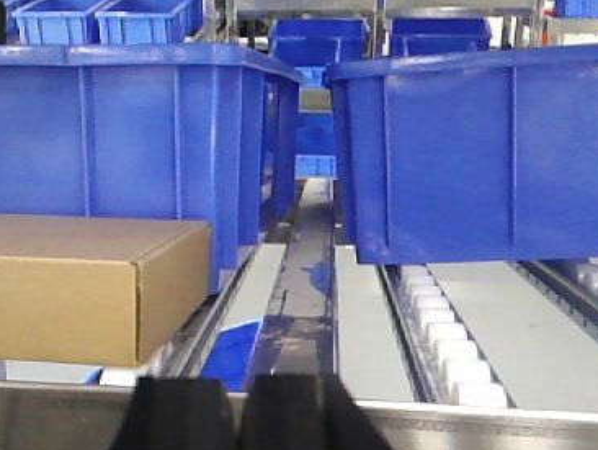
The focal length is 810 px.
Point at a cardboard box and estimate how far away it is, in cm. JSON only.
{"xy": [2, 285], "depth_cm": 40.5}
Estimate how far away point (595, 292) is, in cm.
63.4
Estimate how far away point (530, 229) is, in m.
0.641
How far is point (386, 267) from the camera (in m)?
0.701
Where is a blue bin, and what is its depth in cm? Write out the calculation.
Pixel: (585, 149)
Endpoints: (538, 49), (545, 257)
Size in pixels = sqrt((545 - 538)^2 + (257 - 49)^2) = 208 px
True size: about 16.3 cm
Depth = focal length * true size / size in pixels = 810 * 16.3 / 208 = 63.5 cm
